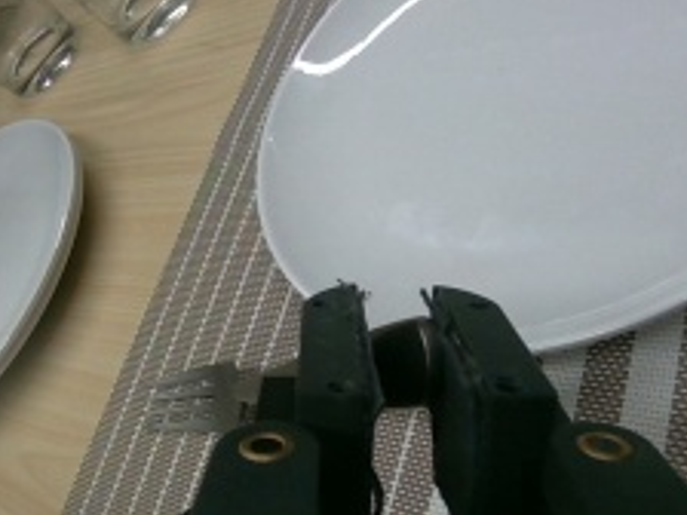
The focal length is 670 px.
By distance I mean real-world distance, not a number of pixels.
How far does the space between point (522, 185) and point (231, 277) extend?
12.1cm

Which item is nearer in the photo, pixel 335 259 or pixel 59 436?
pixel 335 259

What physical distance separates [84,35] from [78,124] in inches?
3.80

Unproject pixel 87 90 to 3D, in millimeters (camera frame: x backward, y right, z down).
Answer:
(-425, -162, -105)

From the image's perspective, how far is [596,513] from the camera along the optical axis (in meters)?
0.060

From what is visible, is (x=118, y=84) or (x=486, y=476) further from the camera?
(x=118, y=84)

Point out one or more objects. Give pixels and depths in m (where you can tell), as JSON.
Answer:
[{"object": "white plate", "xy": [590, 114], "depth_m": 0.211}, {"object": "silver fork", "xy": [207, 384]}]

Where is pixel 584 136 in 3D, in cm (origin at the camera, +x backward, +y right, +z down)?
(-20.8, 7.4, -3.7)

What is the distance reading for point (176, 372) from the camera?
25.8 centimetres

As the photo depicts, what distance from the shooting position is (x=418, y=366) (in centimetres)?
9.6

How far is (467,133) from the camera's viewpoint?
23.4 cm

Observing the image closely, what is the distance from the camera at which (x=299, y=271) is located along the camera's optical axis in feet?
0.740

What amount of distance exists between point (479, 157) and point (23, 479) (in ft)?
0.750

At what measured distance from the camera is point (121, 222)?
0.331 meters

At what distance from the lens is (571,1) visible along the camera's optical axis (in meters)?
0.238

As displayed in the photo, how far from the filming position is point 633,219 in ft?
0.595

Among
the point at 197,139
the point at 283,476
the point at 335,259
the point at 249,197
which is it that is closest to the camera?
the point at 283,476

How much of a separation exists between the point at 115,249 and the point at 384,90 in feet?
0.499
